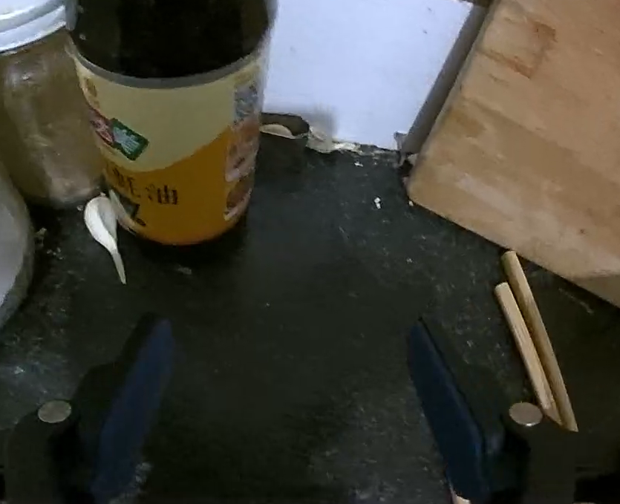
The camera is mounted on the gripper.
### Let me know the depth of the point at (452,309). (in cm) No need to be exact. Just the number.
20

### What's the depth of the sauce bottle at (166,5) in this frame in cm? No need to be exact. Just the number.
8

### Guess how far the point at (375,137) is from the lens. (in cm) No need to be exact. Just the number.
22

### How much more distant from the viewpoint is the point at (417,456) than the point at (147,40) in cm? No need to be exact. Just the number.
8

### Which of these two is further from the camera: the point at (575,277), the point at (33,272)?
point at (575,277)

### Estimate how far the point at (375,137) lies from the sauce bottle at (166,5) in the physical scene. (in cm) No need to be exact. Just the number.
15

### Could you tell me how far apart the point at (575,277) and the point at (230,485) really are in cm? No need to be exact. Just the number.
19

